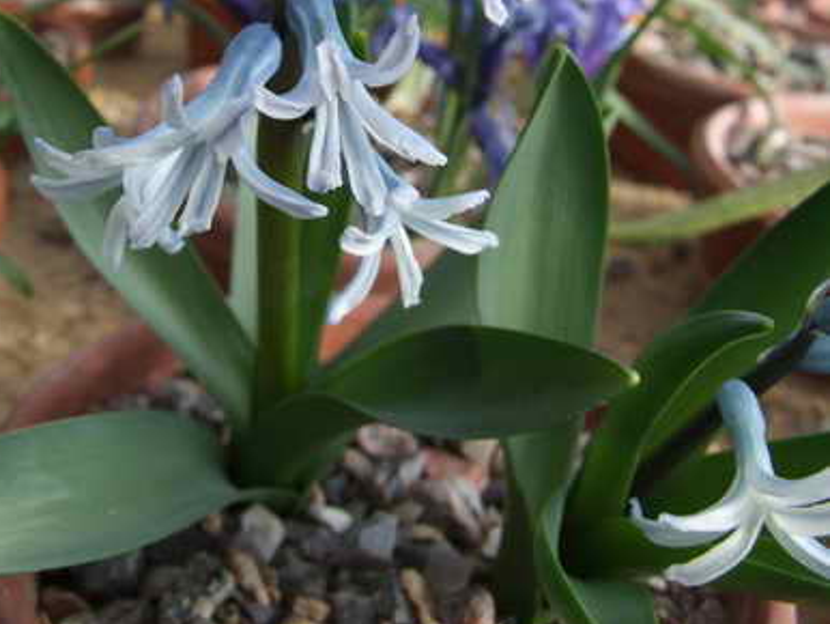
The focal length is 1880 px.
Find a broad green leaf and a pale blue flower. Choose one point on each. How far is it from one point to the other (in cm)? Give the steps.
Broad green leaf: at (547, 285), depth ~ 28.5 cm
Pale blue flower: at (179, 158), depth ~ 23.2 cm
Offset in the image plane ~ 5.5 cm
Depth offset = 28.5 - 23.2 = 5.3 cm
Distance = sqrt(offset in the image plane**2 + depth offset**2) = sqrt(5.5**2 + 5.3**2) = 7.6 cm
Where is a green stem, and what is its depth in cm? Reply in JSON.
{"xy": [276, 222], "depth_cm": 27.1}
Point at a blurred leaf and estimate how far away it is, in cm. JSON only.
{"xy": [147, 270], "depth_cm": 29.9}
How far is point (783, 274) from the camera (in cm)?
27.9
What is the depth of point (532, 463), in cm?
28.7
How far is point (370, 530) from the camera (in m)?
0.308
